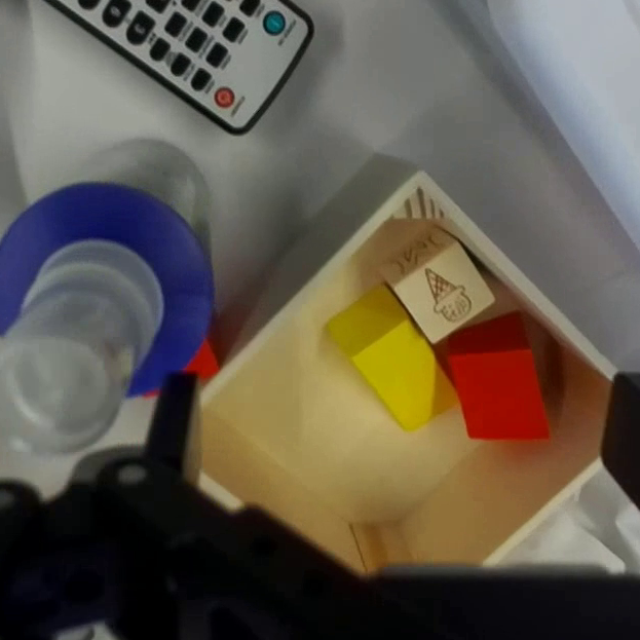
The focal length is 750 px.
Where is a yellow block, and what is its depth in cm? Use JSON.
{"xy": [402, 369], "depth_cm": 30.0}
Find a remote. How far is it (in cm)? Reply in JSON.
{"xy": [172, 24], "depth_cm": 25.3}
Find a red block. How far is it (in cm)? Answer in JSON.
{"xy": [503, 383], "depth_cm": 29.5}
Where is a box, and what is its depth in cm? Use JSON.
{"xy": [356, 456], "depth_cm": 33.5}
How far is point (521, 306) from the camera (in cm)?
30.8
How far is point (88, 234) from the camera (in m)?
0.158
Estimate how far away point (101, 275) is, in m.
0.138
